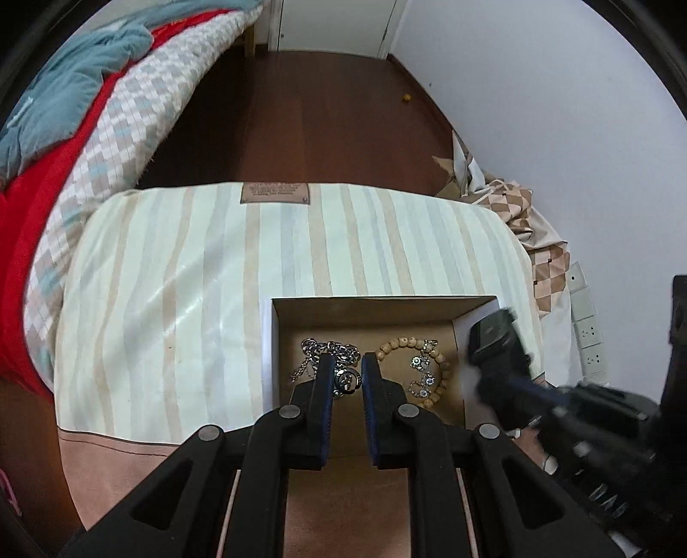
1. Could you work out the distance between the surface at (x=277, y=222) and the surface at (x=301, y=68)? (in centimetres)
167 centimetres.
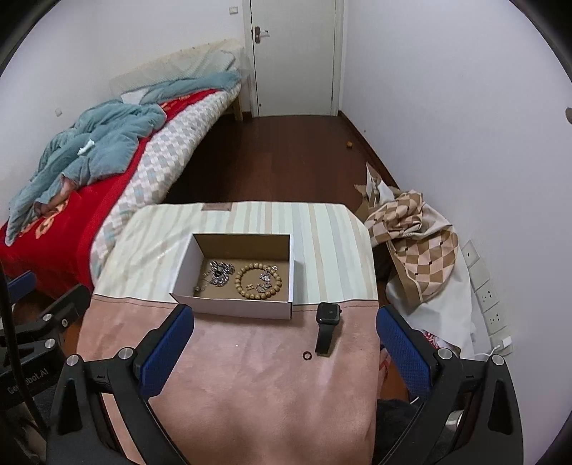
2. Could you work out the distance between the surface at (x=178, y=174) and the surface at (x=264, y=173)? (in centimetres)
74 centimetres.
